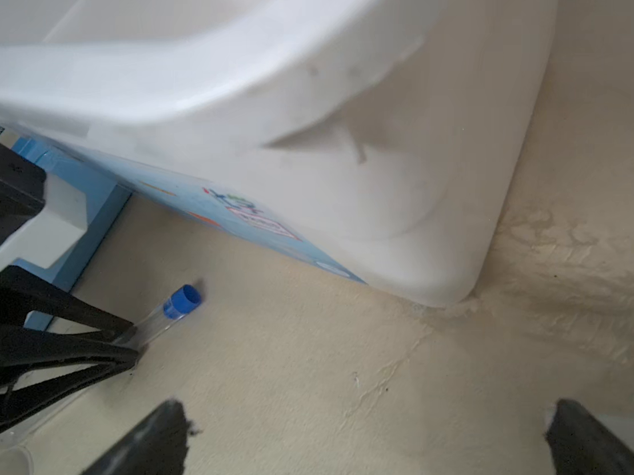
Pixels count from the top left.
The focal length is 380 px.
The z-distance from the camera to pixel (591,433) is 76 millimetres.
The estimated depth of pixel (56,85) from the camera is 66 millimetres.
From the lens, pixel (71,19) is about 280 millimetres away.
The z-distance from the camera to pixel (64,439) is 283 millimetres.
Comparing pixel (196,365) with pixel (275,390), the nearer to the camera is pixel (275,390).
